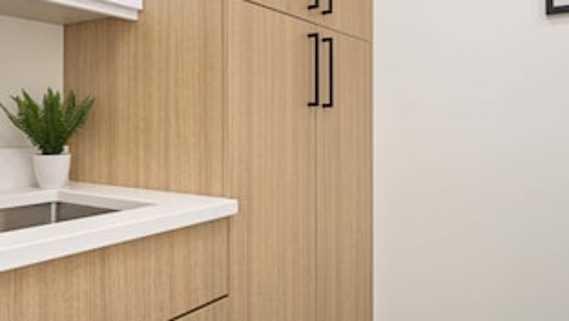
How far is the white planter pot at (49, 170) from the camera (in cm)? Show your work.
Edge pixels: (32, 169), (70, 169)
Actual span ≈ 10.4 cm
Apparent span = 70 - 32 = 38 px
Focal length ≈ 510 px
Distance = focal length * actual span / apparent span = 510 * 10.4 / 38 = 139.6 cm
